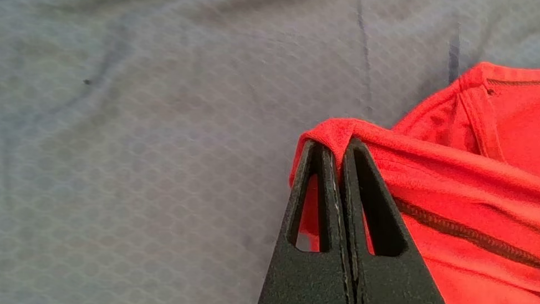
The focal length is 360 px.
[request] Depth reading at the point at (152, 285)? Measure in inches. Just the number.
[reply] 7
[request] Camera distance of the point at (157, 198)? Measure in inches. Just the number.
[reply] 7
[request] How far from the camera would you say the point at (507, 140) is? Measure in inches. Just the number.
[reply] 8
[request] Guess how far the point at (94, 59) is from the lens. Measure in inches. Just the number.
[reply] 7
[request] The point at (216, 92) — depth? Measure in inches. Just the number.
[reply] 8
